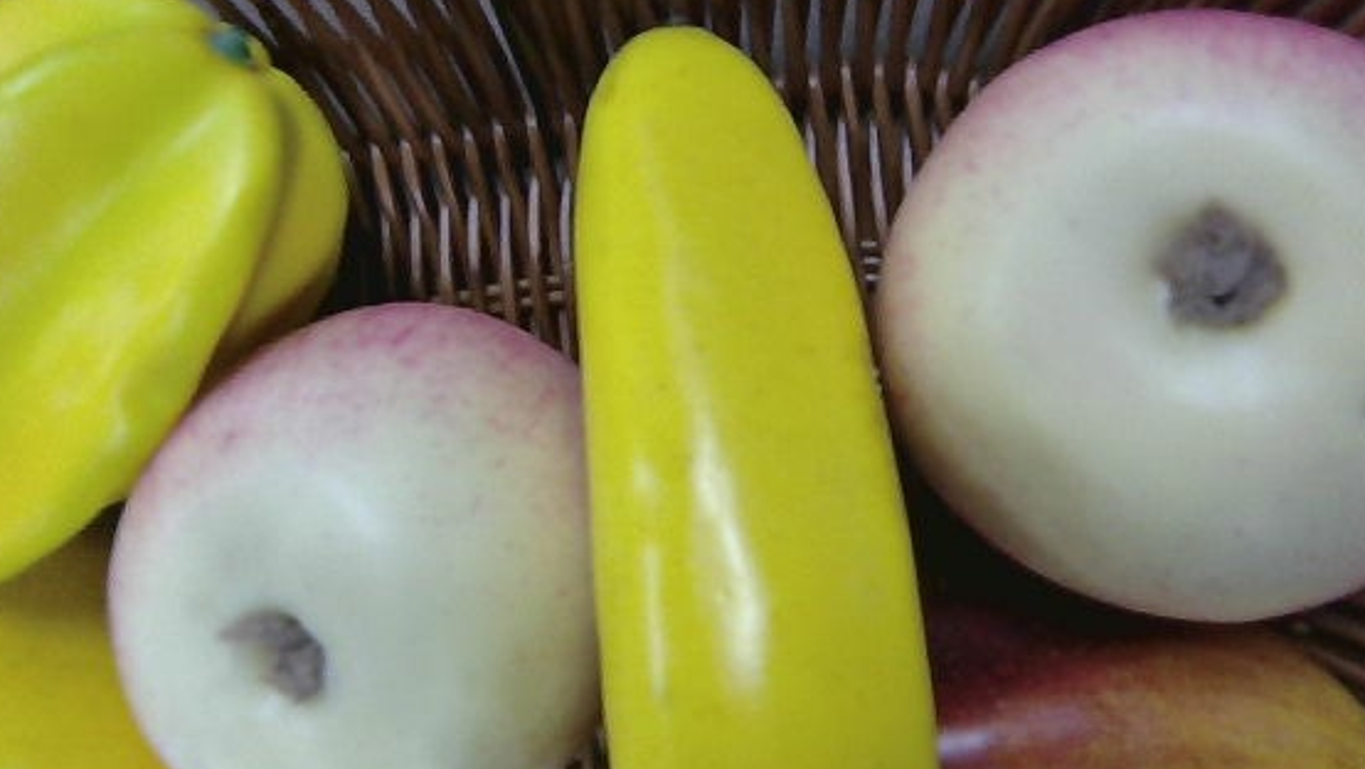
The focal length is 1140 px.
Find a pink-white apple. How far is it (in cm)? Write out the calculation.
Location: (1169, 309)
Edges: (1169, 13), (1169, 614)
Size in the image = 614 - 13 = 601 px
Actual size ~ 7.4 cm
Distance from the camera = focal length * actual size / size in the image = 1140 * 7.4 / 601 = 14.0 cm
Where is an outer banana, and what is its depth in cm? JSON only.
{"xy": [757, 595], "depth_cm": 12.2}
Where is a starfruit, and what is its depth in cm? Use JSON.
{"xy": [117, 198], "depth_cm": 15.2}
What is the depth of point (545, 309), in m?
0.21
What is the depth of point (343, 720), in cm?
15.0
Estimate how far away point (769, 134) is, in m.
0.15
